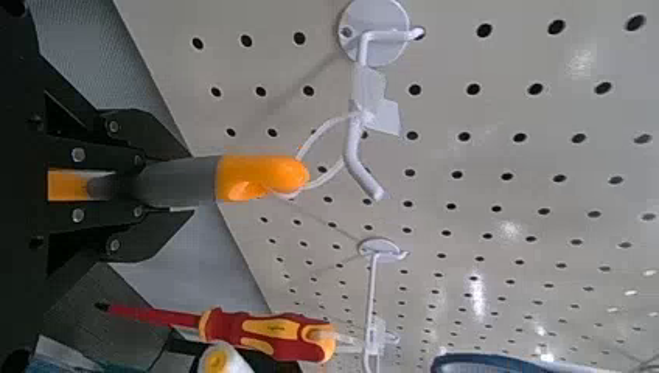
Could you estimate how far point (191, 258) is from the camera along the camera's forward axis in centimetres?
41.2

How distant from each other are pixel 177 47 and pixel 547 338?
40.5cm

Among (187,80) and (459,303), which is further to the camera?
(459,303)

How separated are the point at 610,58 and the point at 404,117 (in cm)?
9.3

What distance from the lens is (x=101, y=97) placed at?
0.836 ft

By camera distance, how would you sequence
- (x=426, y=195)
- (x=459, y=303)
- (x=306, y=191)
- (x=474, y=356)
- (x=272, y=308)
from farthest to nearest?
(x=272, y=308) > (x=459, y=303) > (x=306, y=191) > (x=426, y=195) > (x=474, y=356)

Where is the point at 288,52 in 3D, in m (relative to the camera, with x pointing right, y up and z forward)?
(-0.022, 0.072, 0.174)

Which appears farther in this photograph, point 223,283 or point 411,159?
point 223,283

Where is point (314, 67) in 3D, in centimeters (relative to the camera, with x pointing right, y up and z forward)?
(-0.9, 6.5, 17.8)

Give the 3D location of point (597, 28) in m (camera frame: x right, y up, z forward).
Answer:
(0.112, 0.068, 0.141)

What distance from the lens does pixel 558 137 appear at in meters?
0.179

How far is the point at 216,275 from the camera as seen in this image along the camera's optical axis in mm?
434

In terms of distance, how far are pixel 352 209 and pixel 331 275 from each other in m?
0.100

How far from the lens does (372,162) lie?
0.707ft

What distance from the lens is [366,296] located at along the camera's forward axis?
34.0 centimetres

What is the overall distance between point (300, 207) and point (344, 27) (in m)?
0.140

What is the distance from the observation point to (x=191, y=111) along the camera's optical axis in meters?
0.214

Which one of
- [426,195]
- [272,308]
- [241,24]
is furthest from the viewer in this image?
[272,308]

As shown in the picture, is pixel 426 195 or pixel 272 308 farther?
pixel 272 308

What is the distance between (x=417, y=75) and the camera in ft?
0.557

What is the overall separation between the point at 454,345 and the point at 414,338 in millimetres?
46

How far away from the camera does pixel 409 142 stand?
0.199 metres

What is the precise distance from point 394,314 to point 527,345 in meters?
0.145
